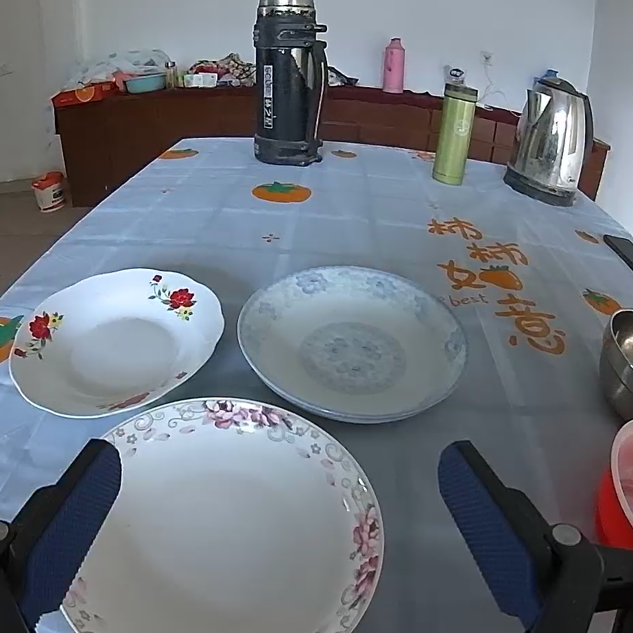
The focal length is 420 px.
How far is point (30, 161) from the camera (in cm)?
294.1
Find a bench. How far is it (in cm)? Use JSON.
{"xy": [342, 211], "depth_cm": 56.0}
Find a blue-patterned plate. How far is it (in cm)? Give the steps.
Position in the image: (352, 343)
Edges: (241, 311), (459, 375)
Apparent span = sqrt((459 - 241)**2 + (375 - 311)**2) = 227 px
Actual span ~ 17.1 cm
Distance = focal length * actual span / apparent span = 420 * 17.1 / 227 = 31.6 cm
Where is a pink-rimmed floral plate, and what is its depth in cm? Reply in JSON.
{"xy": [229, 547], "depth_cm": 20.3}
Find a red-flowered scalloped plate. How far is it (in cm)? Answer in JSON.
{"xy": [117, 341], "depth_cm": 33.6}
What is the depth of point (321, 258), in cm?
45.2
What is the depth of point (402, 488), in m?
0.233
